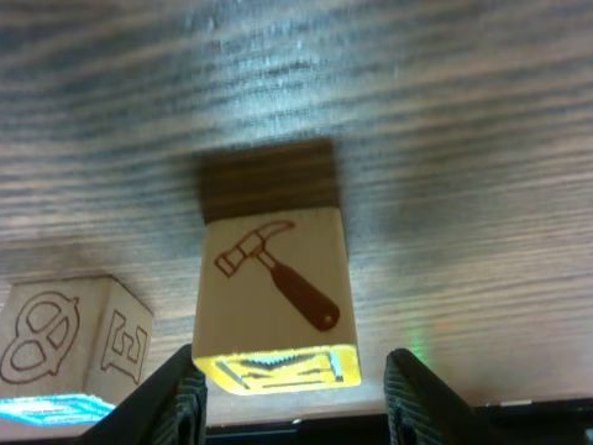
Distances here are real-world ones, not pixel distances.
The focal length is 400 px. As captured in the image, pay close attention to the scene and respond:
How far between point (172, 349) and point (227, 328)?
0.094 m

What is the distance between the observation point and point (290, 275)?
0.078 meters

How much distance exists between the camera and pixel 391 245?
0.328ft

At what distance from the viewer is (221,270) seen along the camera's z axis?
8.1 cm

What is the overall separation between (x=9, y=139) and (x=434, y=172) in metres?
0.076

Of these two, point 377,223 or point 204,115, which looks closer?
point 204,115

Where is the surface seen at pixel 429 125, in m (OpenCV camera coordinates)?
(0.023, -0.017, 0.068)

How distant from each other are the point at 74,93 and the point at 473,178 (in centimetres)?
7.3

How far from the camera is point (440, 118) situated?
6.7cm

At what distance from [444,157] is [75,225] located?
79mm

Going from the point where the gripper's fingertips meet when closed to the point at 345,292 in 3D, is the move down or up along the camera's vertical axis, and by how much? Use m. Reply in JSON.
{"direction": "up", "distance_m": 0.021}

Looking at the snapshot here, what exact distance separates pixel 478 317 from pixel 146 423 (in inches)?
4.73

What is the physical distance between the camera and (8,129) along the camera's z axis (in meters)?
0.066

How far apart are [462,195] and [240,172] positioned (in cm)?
4.7

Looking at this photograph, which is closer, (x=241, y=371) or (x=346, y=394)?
(x=241, y=371)

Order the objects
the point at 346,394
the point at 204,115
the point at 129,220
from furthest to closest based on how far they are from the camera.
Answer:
the point at 346,394
the point at 129,220
the point at 204,115

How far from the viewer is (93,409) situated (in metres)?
0.100

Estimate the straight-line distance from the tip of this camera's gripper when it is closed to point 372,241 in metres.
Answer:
0.034

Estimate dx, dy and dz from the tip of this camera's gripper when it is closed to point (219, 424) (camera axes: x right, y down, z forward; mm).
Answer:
(-58, 112, 196)

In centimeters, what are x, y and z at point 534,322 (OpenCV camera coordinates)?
(9.0, 3.8, 14.9)

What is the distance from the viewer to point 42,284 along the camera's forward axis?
10.9cm

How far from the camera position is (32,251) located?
3.81 inches

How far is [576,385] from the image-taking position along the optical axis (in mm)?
238

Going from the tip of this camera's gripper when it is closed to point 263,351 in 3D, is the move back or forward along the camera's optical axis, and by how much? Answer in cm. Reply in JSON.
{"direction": "back", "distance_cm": 2.4}

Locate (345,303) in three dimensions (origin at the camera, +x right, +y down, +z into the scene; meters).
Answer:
(0.009, 0.015, 0.074)

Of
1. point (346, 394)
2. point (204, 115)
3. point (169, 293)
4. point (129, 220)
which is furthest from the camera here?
point (346, 394)
